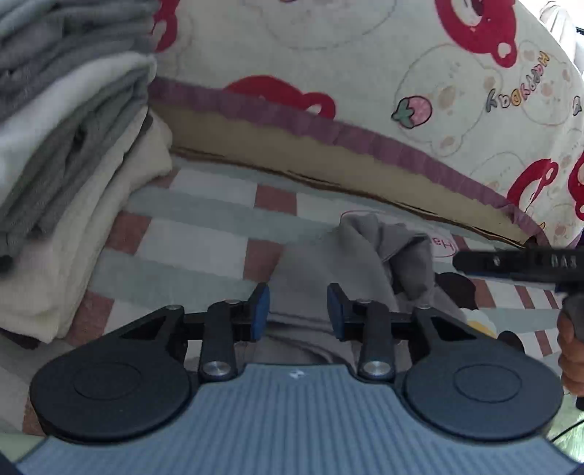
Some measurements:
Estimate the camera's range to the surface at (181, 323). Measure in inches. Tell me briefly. Looking through the camera, the surface at (181, 323) is about 3.5 in away.
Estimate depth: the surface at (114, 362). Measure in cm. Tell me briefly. The camera is separated from the surface at (114, 362) by 5.5 cm.
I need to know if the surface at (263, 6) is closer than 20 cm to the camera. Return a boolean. false
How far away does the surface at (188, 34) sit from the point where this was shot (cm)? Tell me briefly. The distance from the camera to the surface at (188, 34) is 32.5 cm.
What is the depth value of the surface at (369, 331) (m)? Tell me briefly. Relative to the camera, the surface at (369, 331) sits at a depth of 0.080 m.
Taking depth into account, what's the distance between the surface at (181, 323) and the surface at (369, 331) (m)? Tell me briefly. As the crow flies, the surface at (181, 323) to the surface at (369, 331) is 0.066 m.
